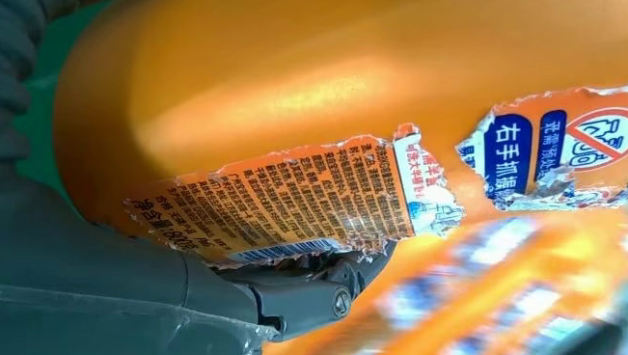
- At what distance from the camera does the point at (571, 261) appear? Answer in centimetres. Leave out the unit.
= 32.2
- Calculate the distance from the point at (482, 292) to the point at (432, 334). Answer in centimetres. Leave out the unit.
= 5.1
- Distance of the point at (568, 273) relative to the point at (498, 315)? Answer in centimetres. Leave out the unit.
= 6.5
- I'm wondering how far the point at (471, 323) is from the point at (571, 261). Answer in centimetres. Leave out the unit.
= 9.2
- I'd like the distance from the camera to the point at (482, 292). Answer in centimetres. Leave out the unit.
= 32.2
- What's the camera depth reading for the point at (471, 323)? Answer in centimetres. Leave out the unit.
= 32.4
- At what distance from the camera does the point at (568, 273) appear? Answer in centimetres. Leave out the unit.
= 32.6
